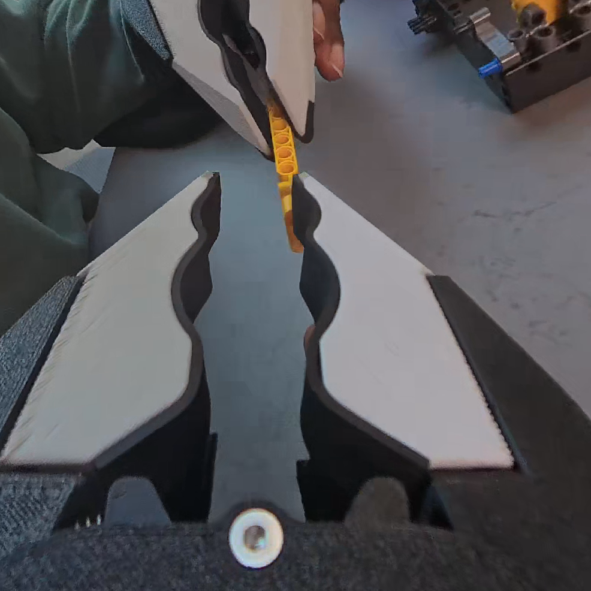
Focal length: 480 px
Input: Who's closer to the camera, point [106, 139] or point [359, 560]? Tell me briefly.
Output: Of point [359, 560] and point [106, 139], the one nearer the lens is point [359, 560].
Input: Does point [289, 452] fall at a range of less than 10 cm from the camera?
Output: No.
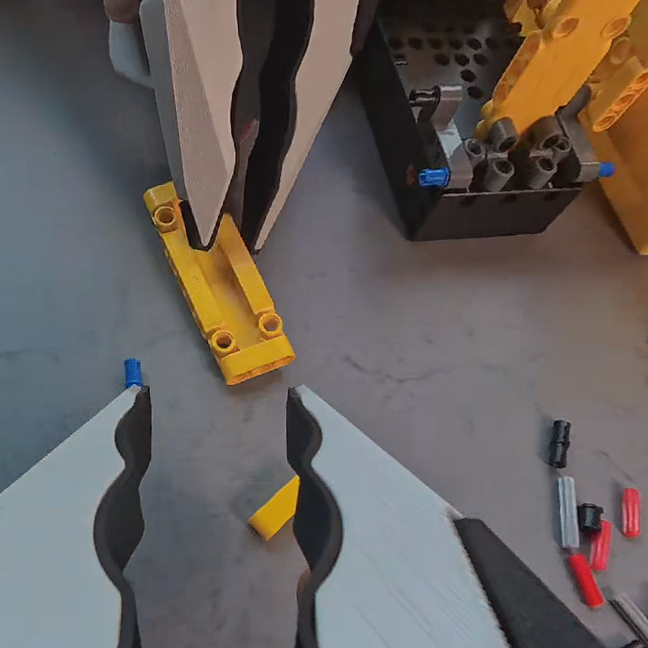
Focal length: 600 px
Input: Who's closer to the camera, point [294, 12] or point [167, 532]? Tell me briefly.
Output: Of point [167, 532] and point [294, 12], the one nearer the lens is point [167, 532].
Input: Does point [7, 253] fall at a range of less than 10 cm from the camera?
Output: No.
